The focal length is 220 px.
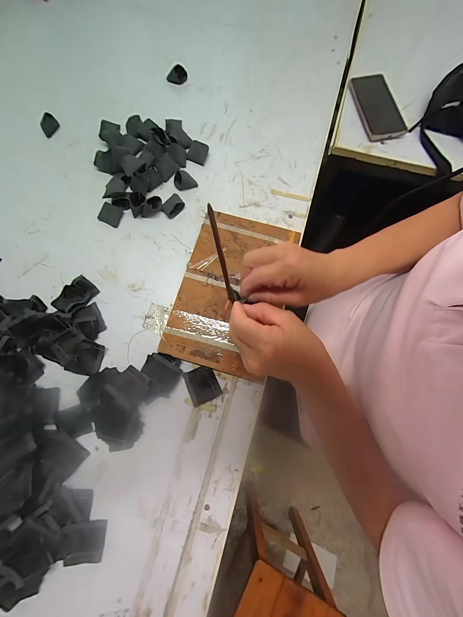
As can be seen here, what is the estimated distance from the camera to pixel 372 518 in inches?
8.42

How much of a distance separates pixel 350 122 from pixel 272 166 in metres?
0.195

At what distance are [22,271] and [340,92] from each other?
779mm

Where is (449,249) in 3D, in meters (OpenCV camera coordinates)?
(0.203, -0.055, 0.209)

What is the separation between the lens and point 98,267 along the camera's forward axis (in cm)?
40.9

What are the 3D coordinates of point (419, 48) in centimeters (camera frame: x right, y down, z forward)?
(72.6, -100.5, 87.0)

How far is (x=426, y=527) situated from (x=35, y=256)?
0.616 meters

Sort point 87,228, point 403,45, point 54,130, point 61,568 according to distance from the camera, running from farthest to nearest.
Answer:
point 403,45 → point 54,130 → point 87,228 → point 61,568

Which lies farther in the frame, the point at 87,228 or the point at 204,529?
the point at 87,228

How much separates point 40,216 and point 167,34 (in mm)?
606

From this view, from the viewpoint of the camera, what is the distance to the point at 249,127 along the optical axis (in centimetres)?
47.1

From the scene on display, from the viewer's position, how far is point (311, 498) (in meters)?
1.002

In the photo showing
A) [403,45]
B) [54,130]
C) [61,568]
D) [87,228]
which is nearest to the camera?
[61,568]

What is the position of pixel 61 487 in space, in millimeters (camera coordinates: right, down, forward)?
(-241, 255, 320)

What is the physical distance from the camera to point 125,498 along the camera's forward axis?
1.076 ft

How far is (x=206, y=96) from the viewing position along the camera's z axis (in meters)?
0.488

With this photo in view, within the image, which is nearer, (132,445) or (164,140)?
(132,445)

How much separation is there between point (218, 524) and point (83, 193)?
612 mm

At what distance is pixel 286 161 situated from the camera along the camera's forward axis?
0.452 meters

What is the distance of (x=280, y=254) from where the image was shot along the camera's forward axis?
225mm

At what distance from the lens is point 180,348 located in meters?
0.363

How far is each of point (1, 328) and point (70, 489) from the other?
0.268 m
